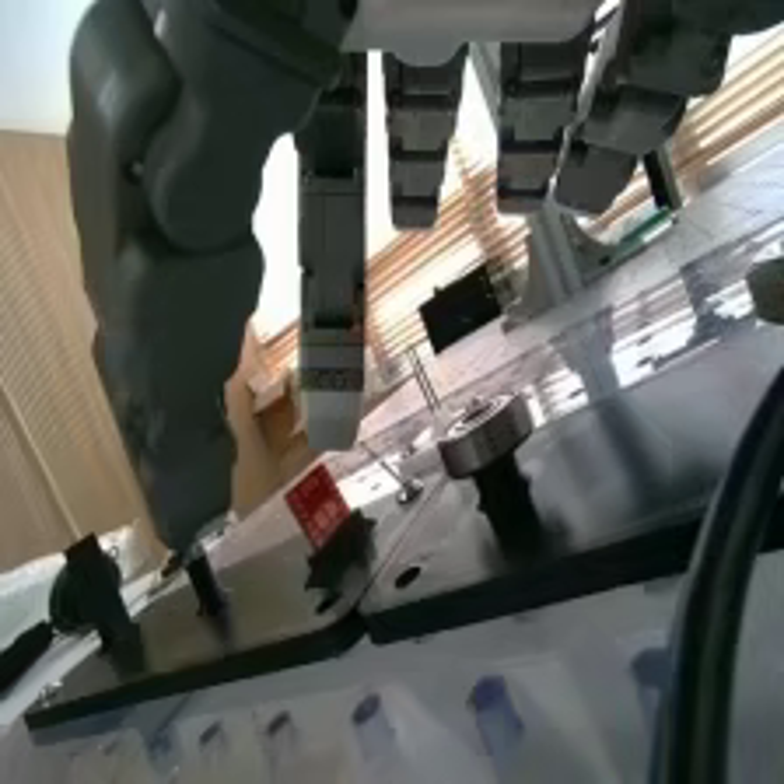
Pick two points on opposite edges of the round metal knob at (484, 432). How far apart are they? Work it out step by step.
Actual size ≈ 2.2 cm
Opposite edges: (442, 454), (526, 412)
Size in the image = √((526 − 442)² + (454 − 412)²) = 94 px
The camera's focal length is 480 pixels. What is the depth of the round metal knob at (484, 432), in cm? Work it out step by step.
Distance from the camera = focal length × actual size ÷ size in the image = 480 × 2.2 ÷ 94 = 11.2 cm
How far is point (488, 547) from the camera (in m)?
0.102
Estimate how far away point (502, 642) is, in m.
0.085
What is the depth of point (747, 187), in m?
0.420
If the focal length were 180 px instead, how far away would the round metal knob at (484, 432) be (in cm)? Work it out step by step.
Distance from the camera = focal length × actual size ÷ size in the image = 180 × 2.2 ÷ 94 = 4.2 cm
